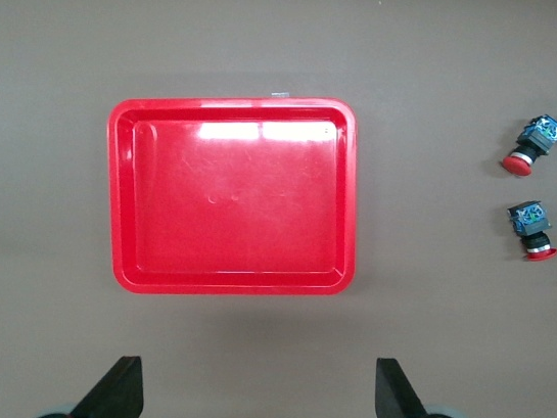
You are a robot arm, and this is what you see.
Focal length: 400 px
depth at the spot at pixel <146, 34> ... 548 millimetres.
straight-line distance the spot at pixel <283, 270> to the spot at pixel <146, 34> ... 378 millimetres.
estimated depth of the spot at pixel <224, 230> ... 565 millimetres.
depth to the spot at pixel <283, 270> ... 566 millimetres.
